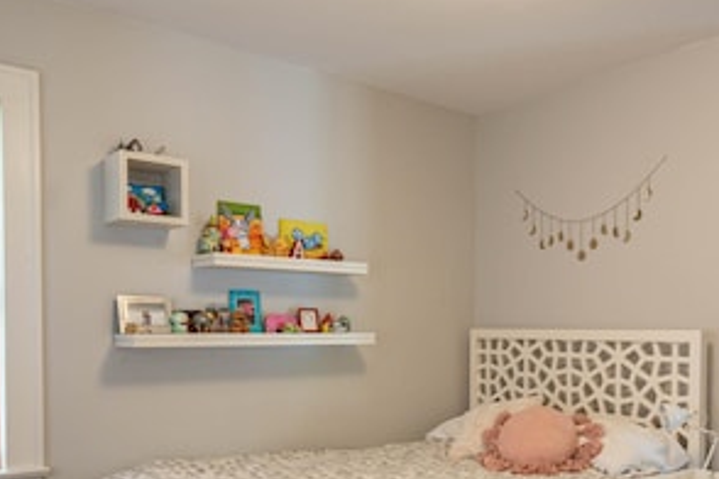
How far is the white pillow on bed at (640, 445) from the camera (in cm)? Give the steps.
Edge pixels: (593, 462), (688, 460)
Real size ~ 37.6 cm
Apparent size = sqrt((688 - 593)**2 + (462 - 460)**2) = 95 px
Focal length ~ 720 px
Distance = focal length * real size / apparent size = 720 * 37.6 / 95 = 285.0 cm
